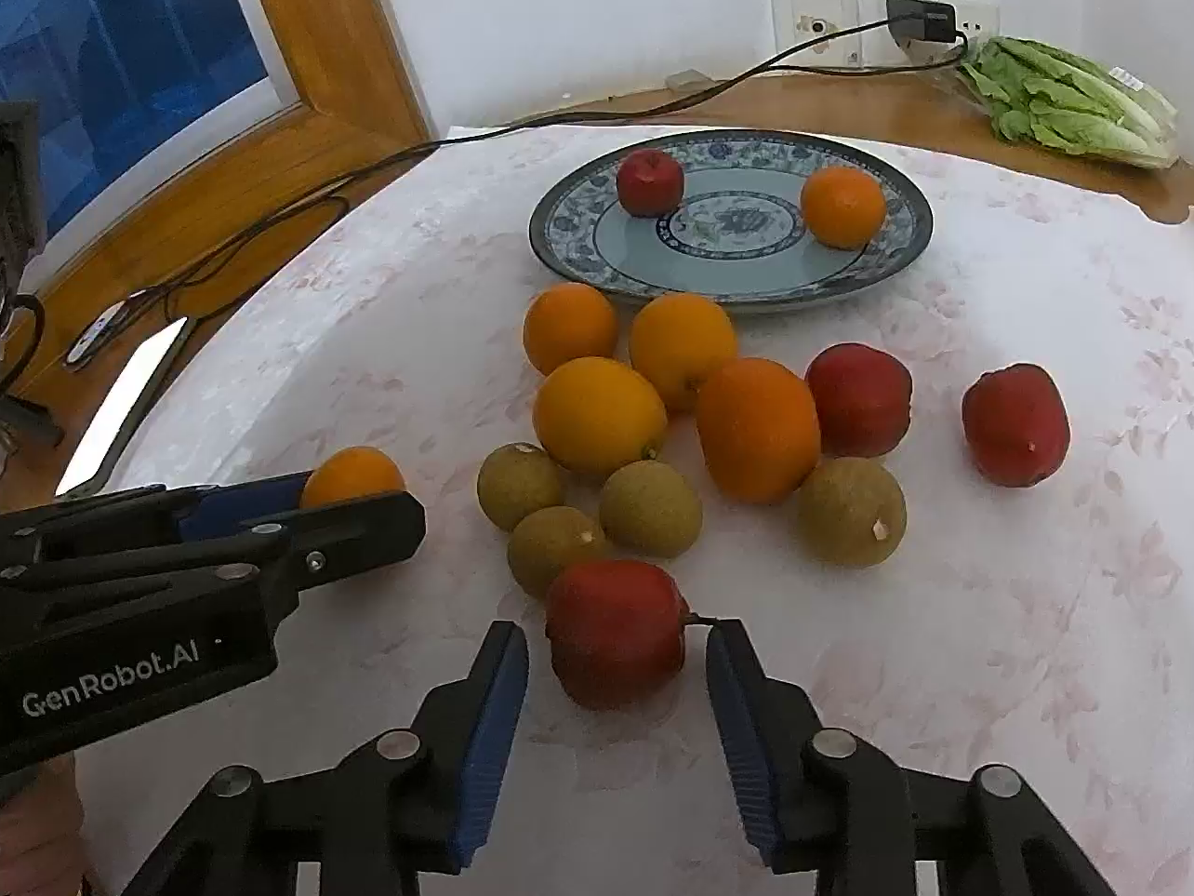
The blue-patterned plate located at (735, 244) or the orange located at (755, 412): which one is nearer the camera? orange
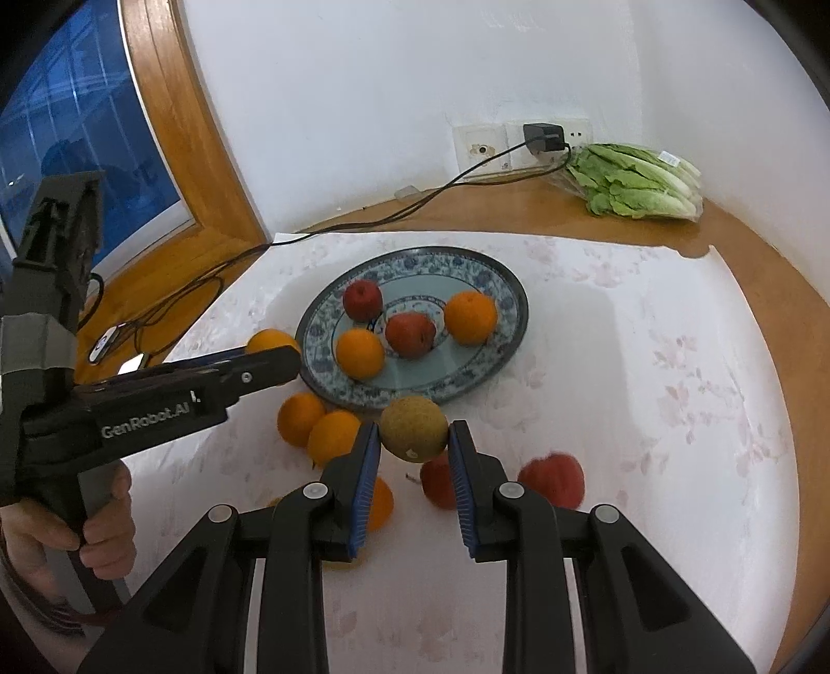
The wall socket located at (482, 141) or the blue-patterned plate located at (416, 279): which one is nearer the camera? blue-patterned plate
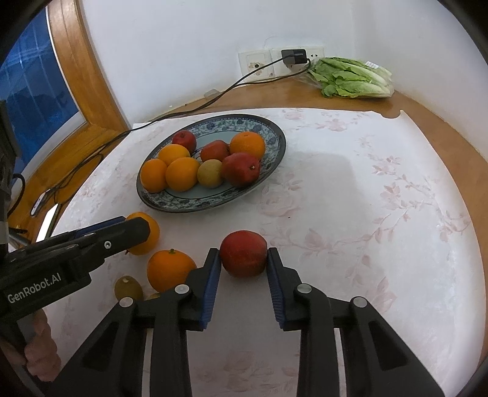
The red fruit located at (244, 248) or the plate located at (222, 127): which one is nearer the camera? red fruit
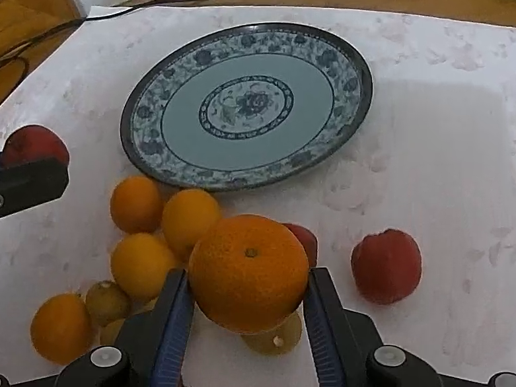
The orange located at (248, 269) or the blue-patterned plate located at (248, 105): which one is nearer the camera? orange
